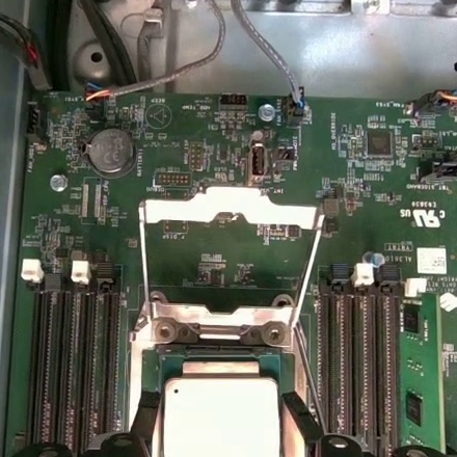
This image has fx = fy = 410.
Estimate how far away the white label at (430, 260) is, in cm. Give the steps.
Actual span ≈ 1.3 cm
Opposite edges: (417, 260), (446, 260)
Span in the image = 446 - 417 = 29 px
Depth = focal length × actual span / span in the image = 410 × 1.3 / 29 = 18.4 cm
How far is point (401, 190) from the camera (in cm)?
18.6
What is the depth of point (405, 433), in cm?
16.6
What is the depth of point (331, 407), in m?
0.17
